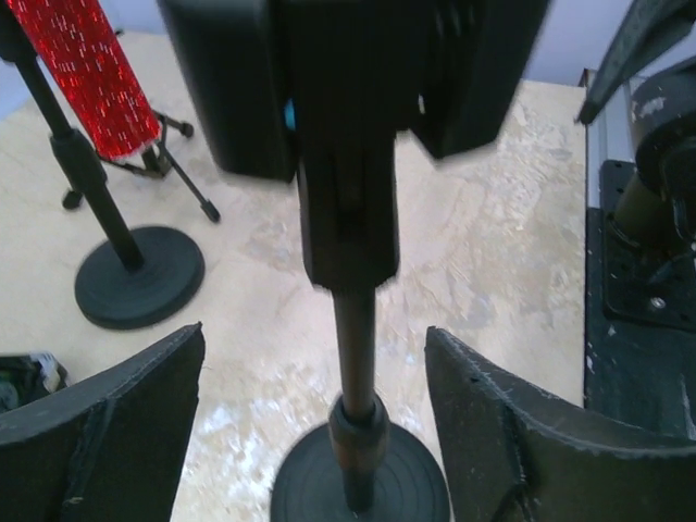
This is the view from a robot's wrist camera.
* **deeper of the spot at [616, 23] and the spot at [633, 409]:** the spot at [616, 23]
* **camera depth of the spot at [82, 349]:** 36.3 cm
* **sensor-to-spot at [257, 307] distance:** 38.7 cm
* **farthest of the spot at [371, 422] and the spot at [589, 342]:** the spot at [589, 342]
* **the spot at [52, 474] camera distance:** 6.8 cm
* **direct distance the spot at [371, 422]–the spot at [616, 23]:** 61.7 cm
